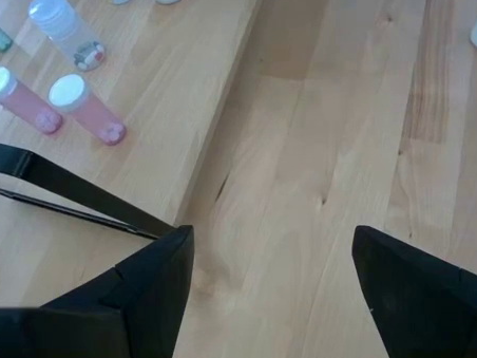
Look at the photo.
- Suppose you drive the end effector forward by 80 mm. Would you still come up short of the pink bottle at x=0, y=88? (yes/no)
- Yes.
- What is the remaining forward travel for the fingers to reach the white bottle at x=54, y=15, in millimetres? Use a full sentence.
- For the fingertips to be even with the white bottle at x=54, y=15, the arm must advance 207 mm.
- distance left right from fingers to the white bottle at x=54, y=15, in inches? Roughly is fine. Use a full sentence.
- The lateral move that lines the hand up with the white bottle at x=54, y=15 is 6 in left.
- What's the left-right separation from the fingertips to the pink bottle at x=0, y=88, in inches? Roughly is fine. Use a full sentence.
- The left/right gap between the gripper fingers and the pink bottle at x=0, y=88 measures 7 in left.
